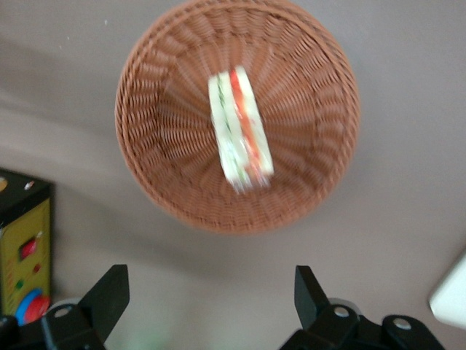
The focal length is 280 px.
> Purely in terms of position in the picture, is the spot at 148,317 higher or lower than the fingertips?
lower
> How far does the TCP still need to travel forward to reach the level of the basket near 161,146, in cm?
roughly 26.0 centimeters
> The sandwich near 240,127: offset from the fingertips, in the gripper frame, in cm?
right 1.9 centimeters, up 8.3 centimeters, forward 15.7 centimeters
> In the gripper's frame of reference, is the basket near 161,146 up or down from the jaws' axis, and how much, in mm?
up 58 millimeters
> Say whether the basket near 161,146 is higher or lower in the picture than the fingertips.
higher
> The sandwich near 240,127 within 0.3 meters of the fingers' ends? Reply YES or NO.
YES
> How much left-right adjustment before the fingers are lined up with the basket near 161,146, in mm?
left 93 millimeters
